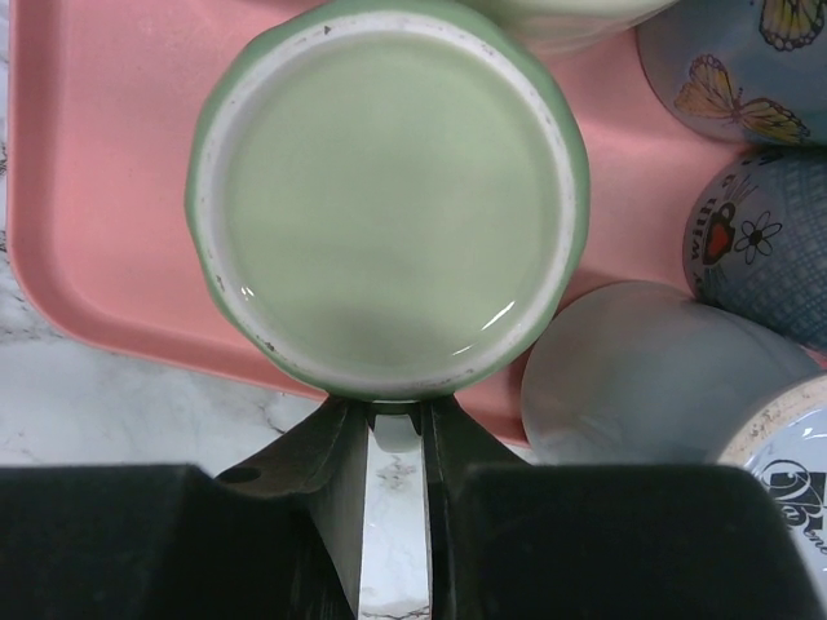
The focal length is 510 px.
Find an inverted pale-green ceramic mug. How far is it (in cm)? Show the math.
Location: (388, 207)
Edges: (186, 200), (588, 200)
Apparent size = 588 - 186 = 402 px
Actual size ≈ 7.8 cm
Distance from the camera = focal length · actual size / apparent size = 510 · 7.8 / 402 = 9.9 cm
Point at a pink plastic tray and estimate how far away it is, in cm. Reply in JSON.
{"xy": [91, 194], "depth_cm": 17.8}
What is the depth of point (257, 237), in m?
0.098
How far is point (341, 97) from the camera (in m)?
0.093
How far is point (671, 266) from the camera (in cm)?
18.8
